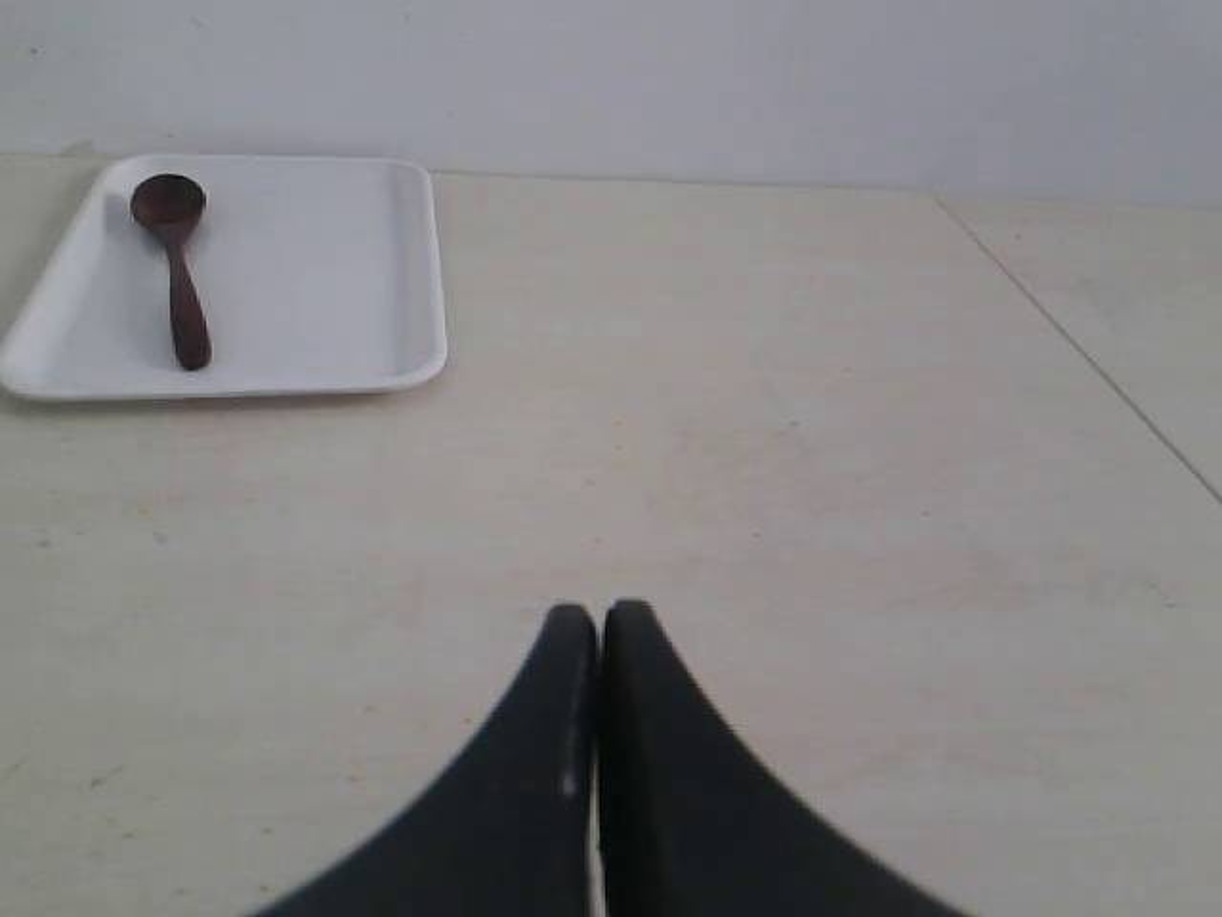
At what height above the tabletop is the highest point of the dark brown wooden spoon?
Approx. 1.8cm
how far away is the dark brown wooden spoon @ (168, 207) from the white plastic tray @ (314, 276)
Approx. 9.8cm
